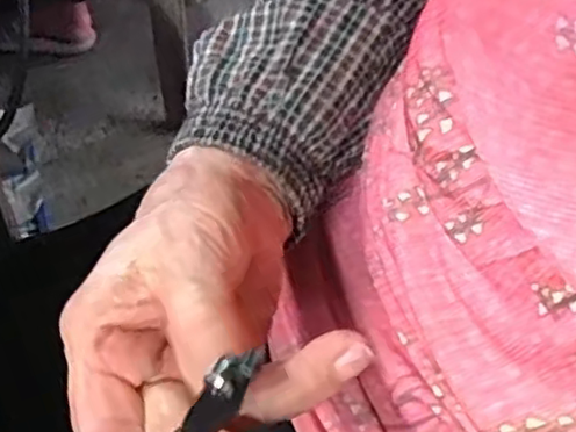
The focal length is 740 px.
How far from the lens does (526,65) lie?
0.688 feet

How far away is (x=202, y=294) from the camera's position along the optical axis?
0.22 meters

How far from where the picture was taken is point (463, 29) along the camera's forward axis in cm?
22.9

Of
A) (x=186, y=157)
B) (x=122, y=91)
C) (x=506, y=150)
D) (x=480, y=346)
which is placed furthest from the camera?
(x=122, y=91)

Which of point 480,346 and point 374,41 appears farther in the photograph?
point 374,41

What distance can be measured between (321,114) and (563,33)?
0.404 ft

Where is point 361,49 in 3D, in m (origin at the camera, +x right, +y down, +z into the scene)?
(0.030, -0.072, 0.328)

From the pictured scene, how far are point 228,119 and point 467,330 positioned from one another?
117 millimetres

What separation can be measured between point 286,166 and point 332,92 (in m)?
0.04

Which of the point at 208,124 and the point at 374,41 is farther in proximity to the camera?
the point at 374,41

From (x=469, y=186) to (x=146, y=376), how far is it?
115 mm

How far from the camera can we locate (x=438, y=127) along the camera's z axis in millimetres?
242

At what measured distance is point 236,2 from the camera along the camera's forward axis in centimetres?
150.4

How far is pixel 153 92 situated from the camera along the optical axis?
1296 millimetres

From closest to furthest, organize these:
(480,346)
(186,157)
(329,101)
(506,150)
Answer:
(506,150), (480,346), (186,157), (329,101)

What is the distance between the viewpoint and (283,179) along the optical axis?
0.29m

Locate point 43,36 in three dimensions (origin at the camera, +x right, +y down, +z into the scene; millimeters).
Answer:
(-460, -340, 1336)

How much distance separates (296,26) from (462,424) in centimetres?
16.9

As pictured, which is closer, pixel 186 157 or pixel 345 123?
pixel 186 157

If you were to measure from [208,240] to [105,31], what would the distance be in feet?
4.17

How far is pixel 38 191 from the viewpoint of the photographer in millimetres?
1035

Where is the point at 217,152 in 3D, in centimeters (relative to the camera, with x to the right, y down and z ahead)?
(-2.7, -2.4, 28.6)

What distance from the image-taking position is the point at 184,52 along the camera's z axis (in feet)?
3.55
